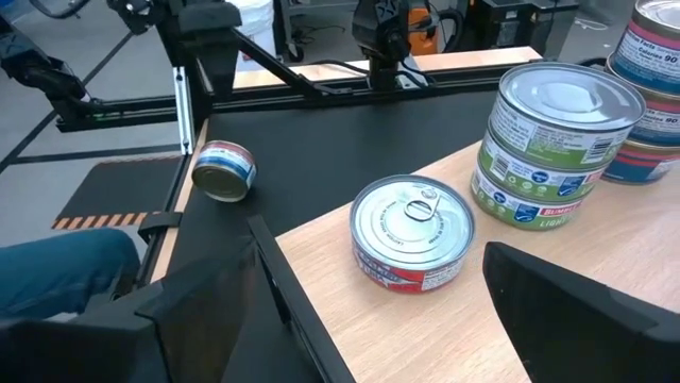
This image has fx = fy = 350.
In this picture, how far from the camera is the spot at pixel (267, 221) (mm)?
Estimated at 477 mm.
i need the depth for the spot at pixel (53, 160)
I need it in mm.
It's roughly 2046 mm from the lens.
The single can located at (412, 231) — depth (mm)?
I'd say 235 mm.
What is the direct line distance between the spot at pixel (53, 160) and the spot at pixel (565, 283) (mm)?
~2668 mm
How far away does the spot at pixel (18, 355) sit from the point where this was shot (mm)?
It's 35 mm away.
